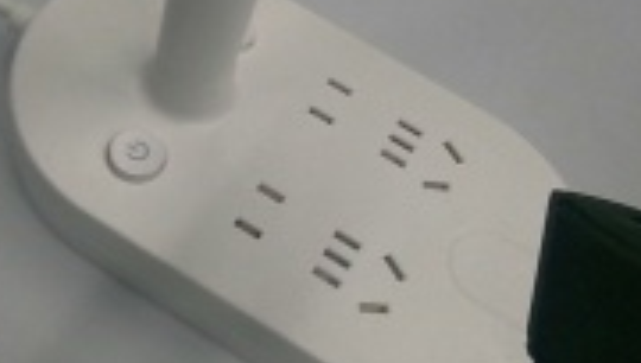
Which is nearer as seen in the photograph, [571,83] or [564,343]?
[564,343]

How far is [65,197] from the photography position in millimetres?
196

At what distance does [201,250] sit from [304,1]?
12.6 cm

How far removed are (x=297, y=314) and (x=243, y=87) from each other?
7.0 centimetres

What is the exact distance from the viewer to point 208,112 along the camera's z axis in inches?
8.42

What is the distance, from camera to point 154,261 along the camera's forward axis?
0.647 ft

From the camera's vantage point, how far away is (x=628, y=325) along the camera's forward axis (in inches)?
3.54

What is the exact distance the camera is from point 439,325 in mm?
208

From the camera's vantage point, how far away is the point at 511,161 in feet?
0.79

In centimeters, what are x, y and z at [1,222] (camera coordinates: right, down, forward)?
(-9.4, 1.2, 21.5)

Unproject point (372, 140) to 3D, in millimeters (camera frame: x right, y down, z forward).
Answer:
(14, -12, 230)

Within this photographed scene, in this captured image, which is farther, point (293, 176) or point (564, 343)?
point (293, 176)

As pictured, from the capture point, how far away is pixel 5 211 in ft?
0.71

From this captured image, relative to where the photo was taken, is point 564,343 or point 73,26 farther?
point 73,26

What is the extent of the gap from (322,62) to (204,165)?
0.05 meters

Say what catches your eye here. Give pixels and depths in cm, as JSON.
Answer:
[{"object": "round power button", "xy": [137, 151], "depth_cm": 20.4}]

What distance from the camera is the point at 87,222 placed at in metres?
0.20

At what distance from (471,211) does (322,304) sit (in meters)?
0.06
